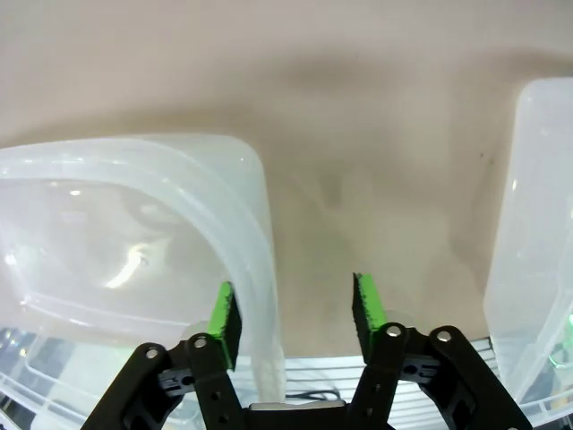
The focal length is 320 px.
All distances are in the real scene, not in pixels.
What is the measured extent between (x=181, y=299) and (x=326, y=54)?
0.17 meters

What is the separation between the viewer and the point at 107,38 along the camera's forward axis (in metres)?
0.14

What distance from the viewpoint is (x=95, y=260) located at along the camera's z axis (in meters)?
0.20

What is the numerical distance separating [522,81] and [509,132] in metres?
0.03

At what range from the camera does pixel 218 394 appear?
0.08 metres

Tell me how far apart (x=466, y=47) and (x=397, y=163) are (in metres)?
0.07

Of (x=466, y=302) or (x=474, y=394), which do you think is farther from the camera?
(x=466, y=302)

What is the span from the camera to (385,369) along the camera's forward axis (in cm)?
8.8

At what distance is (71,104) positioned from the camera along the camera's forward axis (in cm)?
16.3

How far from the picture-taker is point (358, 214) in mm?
182

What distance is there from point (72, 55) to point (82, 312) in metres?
0.20

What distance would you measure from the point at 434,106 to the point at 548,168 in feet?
0.30

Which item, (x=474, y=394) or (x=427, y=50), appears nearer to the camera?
(x=474, y=394)

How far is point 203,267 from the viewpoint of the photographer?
195mm

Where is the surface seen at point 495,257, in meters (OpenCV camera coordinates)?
(0.140, 0.024, 0.186)

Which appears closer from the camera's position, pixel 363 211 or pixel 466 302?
pixel 363 211

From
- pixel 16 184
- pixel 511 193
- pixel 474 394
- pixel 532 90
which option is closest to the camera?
pixel 474 394

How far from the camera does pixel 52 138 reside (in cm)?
17.4

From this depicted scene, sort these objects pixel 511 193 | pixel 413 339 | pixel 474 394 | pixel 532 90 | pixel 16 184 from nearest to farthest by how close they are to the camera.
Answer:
pixel 474 394, pixel 413 339, pixel 532 90, pixel 511 193, pixel 16 184

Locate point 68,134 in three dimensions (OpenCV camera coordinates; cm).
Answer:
(-14.1, -5.7, 17.2)

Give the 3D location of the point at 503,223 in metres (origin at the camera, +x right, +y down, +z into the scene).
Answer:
(0.138, 0.001, 0.174)

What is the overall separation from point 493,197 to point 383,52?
107 mm

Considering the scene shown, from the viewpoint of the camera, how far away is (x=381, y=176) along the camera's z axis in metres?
0.17
